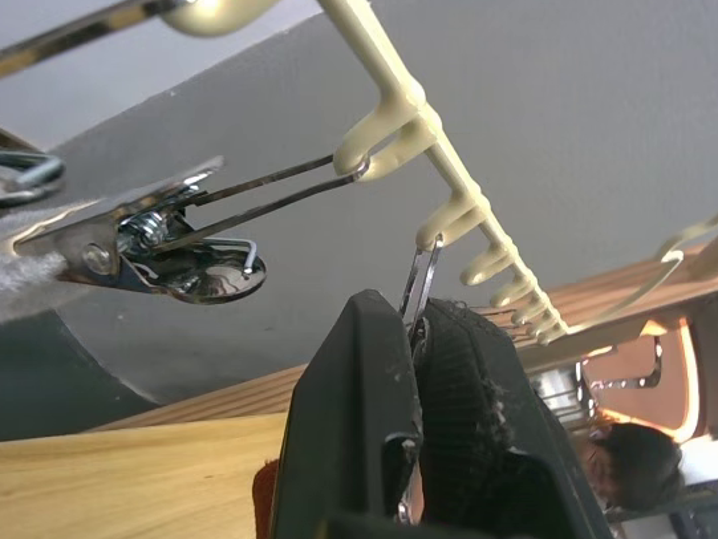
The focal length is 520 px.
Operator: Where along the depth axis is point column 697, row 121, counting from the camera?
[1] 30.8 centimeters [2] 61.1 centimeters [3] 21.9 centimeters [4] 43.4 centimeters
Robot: 2
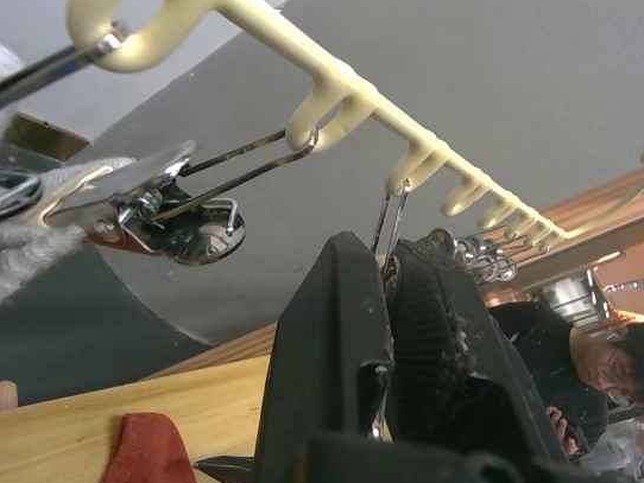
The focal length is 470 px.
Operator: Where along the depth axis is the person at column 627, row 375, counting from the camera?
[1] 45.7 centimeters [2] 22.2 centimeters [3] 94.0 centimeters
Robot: 3
